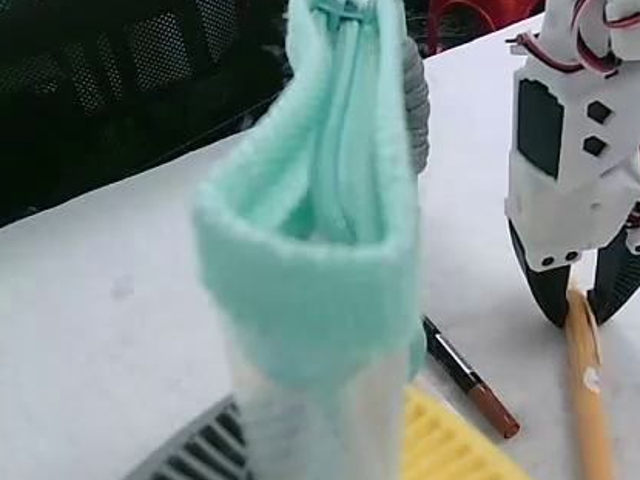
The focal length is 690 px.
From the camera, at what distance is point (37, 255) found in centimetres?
44.6

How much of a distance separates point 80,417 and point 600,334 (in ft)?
0.829

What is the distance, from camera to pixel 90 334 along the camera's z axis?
15.07 inches

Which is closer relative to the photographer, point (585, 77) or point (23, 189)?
point (585, 77)

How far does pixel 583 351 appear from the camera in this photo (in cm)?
31.8

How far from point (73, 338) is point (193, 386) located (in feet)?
0.276

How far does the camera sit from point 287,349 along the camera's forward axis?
0.087m

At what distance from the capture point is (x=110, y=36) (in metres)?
0.612

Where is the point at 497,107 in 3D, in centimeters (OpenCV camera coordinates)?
(13.0, -9.8, 50.6)

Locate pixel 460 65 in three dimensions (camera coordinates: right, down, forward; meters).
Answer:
(0.115, -0.143, 0.566)

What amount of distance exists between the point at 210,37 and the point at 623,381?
19.73 inches

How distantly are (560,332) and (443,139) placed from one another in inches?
7.40

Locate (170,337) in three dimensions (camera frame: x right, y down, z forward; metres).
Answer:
(-0.079, 0.051, 0.371)

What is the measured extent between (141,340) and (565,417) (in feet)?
0.707

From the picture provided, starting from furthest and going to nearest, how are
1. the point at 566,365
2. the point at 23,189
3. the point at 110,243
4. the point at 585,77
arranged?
the point at 23,189
the point at 110,243
the point at 566,365
the point at 585,77

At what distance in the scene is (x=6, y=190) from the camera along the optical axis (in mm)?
636

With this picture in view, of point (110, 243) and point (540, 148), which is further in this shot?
point (110, 243)

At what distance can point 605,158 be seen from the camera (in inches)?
10.13

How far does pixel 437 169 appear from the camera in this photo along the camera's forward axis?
454mm

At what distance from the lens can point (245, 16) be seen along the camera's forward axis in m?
0.676

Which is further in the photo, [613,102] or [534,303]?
[534,303]

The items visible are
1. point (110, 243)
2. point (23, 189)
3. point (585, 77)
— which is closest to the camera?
point (585, 77)

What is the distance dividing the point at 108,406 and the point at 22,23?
358mm
